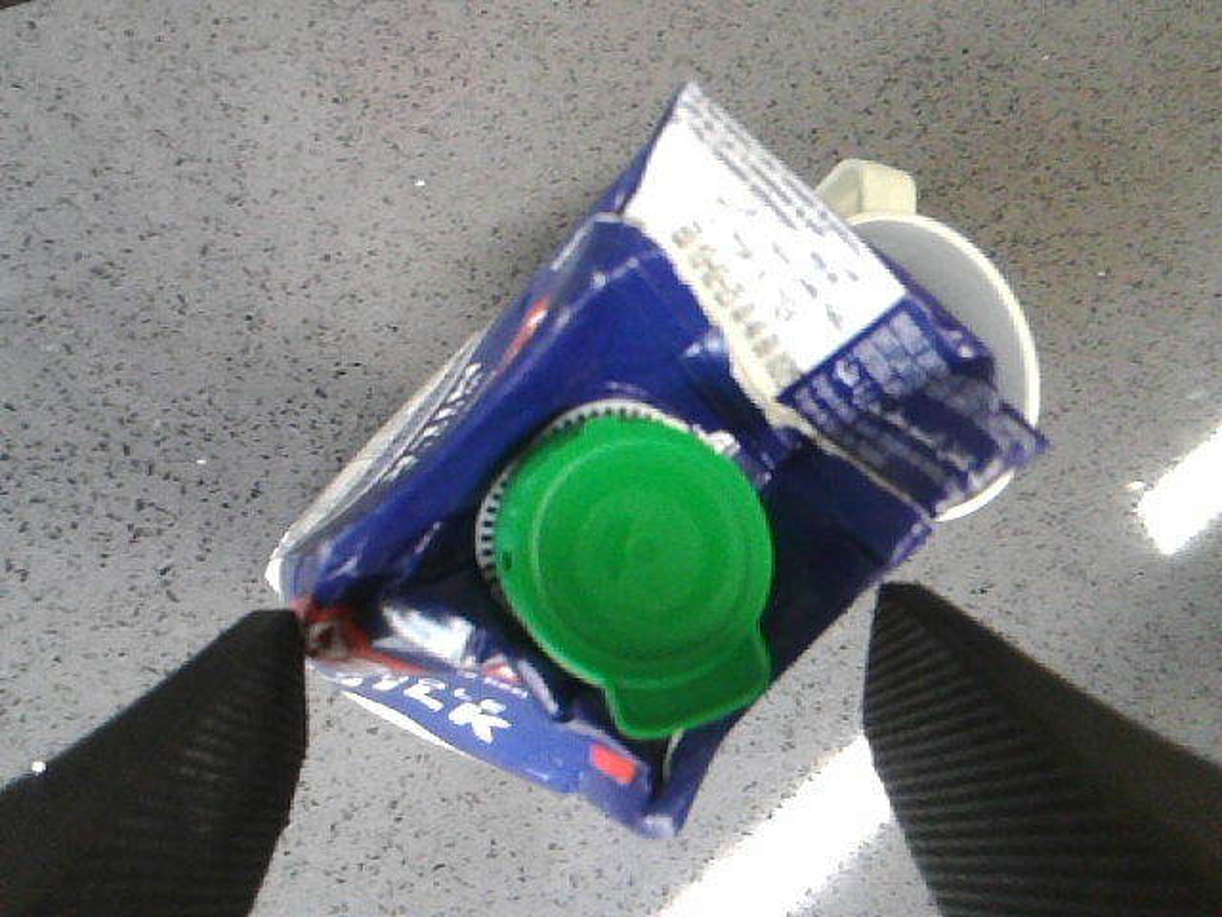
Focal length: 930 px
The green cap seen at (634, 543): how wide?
Somewhere near 1.2 inches.

